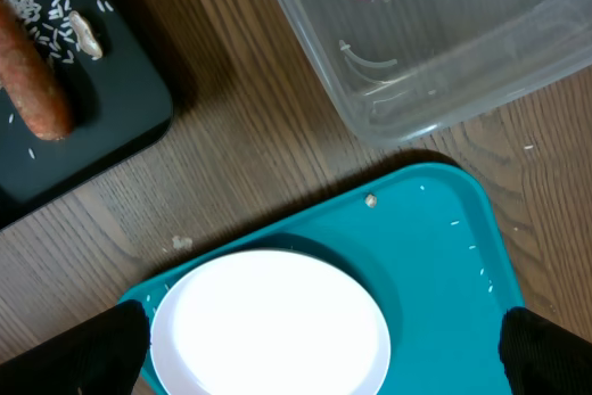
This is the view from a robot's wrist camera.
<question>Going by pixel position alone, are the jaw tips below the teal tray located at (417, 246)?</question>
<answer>Yes</answer>
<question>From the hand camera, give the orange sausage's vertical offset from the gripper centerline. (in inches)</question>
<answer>Up 1.3 inches</answer>
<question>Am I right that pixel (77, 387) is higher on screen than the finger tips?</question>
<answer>No</answer>
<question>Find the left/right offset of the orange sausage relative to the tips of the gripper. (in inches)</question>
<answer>Left 6.8 inches</answer>
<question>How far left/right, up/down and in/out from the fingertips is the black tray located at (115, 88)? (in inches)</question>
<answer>Left 5.4 inches, up 1.1 inches, forward 6.8 inches</answer>
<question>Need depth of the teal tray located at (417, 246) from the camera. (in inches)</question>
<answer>11.2 inches</answer>
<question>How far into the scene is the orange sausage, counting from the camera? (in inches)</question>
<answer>8.5 inches</answer>
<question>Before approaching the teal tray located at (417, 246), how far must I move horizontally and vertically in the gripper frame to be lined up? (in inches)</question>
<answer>Right 2.7 inches, down 3.6 inches</answer>
